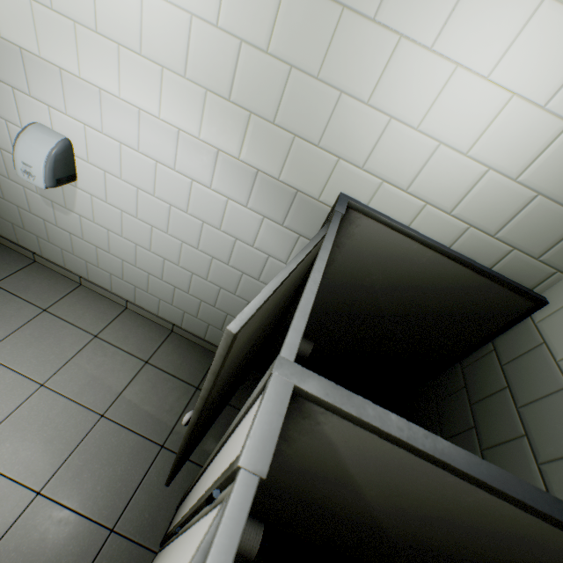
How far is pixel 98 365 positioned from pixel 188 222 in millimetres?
1450

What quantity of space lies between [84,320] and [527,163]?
324cm

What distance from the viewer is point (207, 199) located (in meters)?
1.79

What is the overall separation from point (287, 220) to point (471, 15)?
3.68ft

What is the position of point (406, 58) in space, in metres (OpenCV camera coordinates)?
(0.51, -0.90, 1.13)

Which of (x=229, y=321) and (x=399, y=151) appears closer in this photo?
(x=399, y=151)

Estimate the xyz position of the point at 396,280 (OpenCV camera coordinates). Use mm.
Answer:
(660, -8, 1617)

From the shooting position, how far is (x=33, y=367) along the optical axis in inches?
84.7

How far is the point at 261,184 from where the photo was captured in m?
1.63

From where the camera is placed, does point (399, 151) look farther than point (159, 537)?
No

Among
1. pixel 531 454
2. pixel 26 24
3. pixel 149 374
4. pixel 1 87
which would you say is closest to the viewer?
pixel 531 454

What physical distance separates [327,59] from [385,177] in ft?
1.89

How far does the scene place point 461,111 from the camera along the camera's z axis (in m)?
1.18

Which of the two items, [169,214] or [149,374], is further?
[149,374]

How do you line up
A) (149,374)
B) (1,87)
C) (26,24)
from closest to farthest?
(26,24) → (1,87) → (149,374)

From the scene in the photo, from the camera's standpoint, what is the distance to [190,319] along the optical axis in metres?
2.60

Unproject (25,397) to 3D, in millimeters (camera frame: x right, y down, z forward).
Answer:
(-1827, 824, 2006)

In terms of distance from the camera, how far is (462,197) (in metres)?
1.36

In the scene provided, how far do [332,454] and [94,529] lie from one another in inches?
74.2

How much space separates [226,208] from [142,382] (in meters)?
1.63

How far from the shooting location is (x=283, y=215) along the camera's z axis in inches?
67.1

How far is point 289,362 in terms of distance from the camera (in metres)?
0.63

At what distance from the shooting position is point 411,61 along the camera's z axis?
44.7 inches
